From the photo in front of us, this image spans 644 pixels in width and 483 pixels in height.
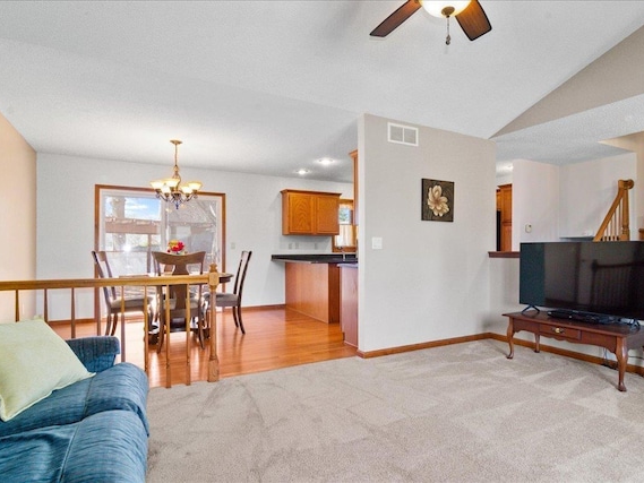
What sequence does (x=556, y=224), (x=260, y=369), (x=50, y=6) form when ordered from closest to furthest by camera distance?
(x=50, y=6) < (x=260, y=369) < (x=556, y=224)

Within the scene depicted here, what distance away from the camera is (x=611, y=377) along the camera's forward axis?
10.1 feet

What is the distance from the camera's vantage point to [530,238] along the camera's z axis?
18.6ft

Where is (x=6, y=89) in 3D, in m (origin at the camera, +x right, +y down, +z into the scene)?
(-2.71, -1.30, 3.24)

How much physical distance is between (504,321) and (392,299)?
157cm

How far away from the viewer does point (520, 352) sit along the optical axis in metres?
3.89

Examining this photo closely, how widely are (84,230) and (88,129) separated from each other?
1942 millimetres

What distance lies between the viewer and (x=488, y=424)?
2266 millimetres

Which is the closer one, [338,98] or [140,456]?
[140,456]

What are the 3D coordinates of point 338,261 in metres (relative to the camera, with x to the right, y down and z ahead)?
(0.27, 0.31, 5.67)

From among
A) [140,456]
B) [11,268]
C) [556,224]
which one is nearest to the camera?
[140,456]

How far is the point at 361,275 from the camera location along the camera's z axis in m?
3.78

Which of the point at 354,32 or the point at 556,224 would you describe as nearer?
the point at 354,32

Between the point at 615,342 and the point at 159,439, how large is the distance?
3333 millimetres

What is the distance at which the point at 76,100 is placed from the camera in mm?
3453

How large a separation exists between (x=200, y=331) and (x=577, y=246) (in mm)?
3961

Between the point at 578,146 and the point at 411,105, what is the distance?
97.5 inches

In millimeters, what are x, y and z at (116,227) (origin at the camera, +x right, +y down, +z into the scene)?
(-3224, -213, 5874)

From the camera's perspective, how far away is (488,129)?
4275 millimetres

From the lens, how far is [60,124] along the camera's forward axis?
4.13 meters

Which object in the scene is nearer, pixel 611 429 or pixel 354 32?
pixel 611 429

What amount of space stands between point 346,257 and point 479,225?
2.86 m

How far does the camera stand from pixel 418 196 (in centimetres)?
407
